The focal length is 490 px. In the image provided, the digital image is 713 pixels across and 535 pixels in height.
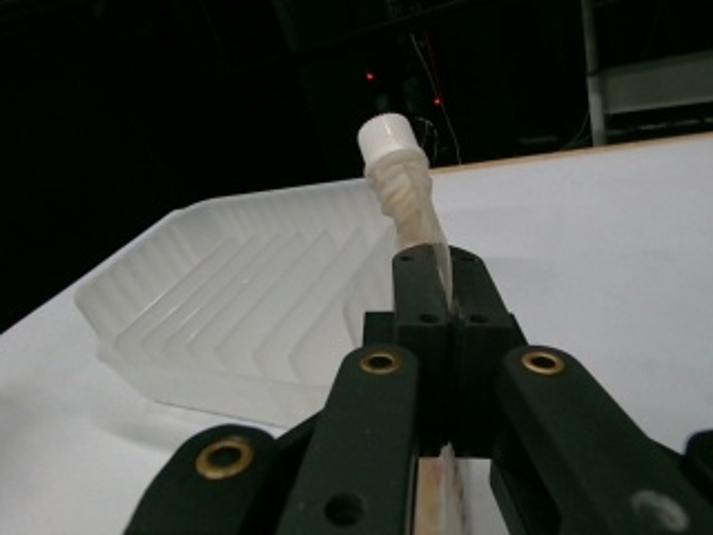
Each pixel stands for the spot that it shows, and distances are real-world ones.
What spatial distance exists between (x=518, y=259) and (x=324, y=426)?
0.31 m

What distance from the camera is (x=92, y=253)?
1238mm

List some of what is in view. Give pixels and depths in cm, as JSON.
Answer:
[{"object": "pouch", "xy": [406, 201], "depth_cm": 12.5}, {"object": "tray", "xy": [230, 302], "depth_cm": 31.9}]

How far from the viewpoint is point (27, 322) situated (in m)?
0.59

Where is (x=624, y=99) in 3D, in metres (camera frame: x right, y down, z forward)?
(0.871, -0.547, 1.505)

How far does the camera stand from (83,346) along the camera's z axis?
0.48m

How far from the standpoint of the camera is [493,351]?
0.249ft

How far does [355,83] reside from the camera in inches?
68.58

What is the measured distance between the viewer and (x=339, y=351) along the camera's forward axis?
25.7 cm

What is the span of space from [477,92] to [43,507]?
1.85 m

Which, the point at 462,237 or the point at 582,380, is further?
the point at 462,237

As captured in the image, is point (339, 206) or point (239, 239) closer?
point (339, 206)

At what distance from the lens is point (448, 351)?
0.08m

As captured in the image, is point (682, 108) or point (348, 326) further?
point (682, 108)

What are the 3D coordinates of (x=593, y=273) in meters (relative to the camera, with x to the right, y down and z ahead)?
(0.153, 0.004, 0.301)

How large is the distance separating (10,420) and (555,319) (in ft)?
1.43

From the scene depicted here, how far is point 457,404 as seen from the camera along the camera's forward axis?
0.08 meters

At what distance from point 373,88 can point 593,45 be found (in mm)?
782
